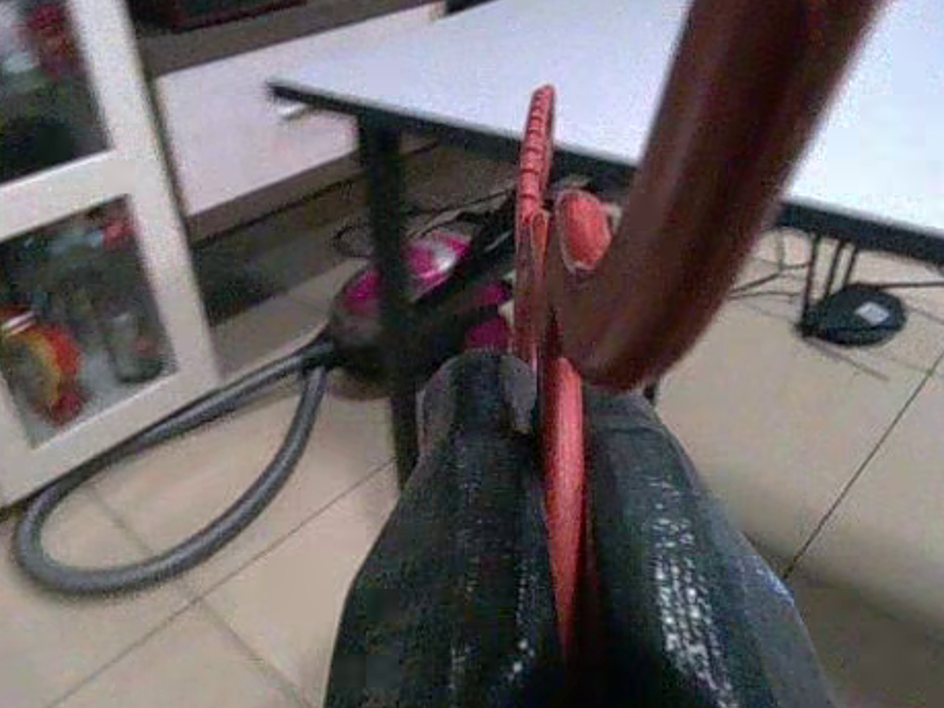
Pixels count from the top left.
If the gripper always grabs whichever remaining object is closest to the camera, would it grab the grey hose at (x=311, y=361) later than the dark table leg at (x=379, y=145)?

yes

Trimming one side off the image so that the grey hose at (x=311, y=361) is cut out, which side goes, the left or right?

left

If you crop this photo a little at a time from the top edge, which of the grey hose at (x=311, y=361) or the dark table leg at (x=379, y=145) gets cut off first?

the dark table leg

